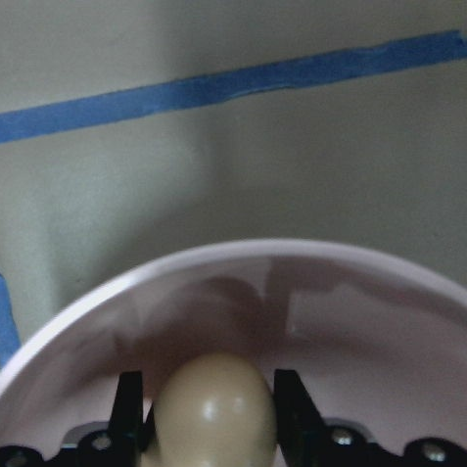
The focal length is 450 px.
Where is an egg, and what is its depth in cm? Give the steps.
Location: (213, 406)
Edge pixels: (154, 411), (274, 411)
Size in the image = 274 - 154 = 120 px
Actual size ≈ 3.5 cm
Distance from the camera = focal length * actual size / size in the image = 450 * 3.5 / 120 = 13.1 cm
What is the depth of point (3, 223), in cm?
16.2
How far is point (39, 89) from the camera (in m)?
0.155
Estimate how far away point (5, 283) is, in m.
0.165
